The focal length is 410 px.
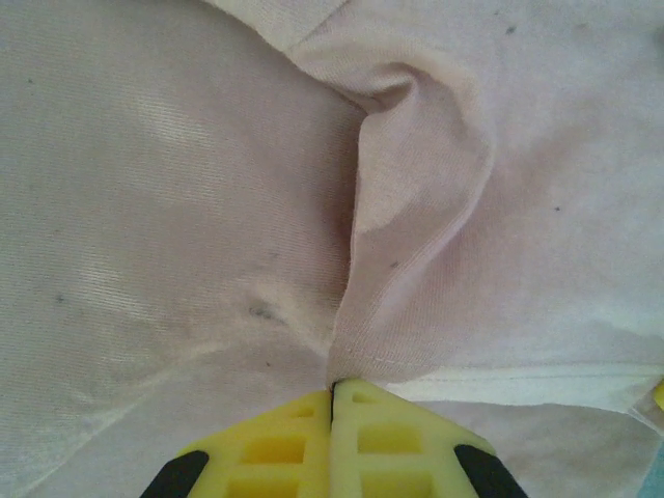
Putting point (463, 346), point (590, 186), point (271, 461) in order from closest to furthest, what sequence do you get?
point (271, 461)
point (463, 346)
point (590, 186)

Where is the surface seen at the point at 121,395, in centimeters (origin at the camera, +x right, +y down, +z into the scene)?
(-5.7, 4.1, 11.3)

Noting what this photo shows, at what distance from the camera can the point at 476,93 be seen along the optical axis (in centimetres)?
10.4

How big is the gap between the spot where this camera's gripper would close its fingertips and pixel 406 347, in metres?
0.02

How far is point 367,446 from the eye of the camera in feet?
0.23

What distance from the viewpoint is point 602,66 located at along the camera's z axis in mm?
131

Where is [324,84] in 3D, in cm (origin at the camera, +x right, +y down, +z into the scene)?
(-0.1, -4.4, 10.9)

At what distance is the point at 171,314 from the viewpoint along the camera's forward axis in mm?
111

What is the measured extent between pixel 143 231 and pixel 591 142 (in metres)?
0.14

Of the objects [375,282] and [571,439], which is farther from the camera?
[571,439]

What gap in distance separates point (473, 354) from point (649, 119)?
0.11 m

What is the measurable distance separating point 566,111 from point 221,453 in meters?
0.14

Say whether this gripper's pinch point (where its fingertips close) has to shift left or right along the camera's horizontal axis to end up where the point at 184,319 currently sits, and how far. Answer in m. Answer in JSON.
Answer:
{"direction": "left", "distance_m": 0.041}

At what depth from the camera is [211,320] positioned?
11.4 cm

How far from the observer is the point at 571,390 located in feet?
0.49

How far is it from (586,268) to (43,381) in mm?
166

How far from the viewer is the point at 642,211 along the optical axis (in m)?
0.15

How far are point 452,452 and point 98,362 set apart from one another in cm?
9.2

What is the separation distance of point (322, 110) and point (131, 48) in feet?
0.16

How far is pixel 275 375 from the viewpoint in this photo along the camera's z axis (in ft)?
0.42

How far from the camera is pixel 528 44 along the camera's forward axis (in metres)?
0.12

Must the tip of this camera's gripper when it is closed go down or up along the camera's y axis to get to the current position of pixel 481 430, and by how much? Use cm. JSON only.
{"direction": "down", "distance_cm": 4.0}

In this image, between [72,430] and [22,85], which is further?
[72,430]

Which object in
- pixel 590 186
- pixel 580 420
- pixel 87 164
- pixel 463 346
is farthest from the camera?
pixel 580 420

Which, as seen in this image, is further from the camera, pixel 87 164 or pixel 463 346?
pixel 463 346

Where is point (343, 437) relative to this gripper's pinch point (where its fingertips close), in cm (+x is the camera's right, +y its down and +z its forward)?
(0.2, -0.4, -2.7)

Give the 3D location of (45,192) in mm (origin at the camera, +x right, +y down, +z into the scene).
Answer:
(-64, -13, 92)
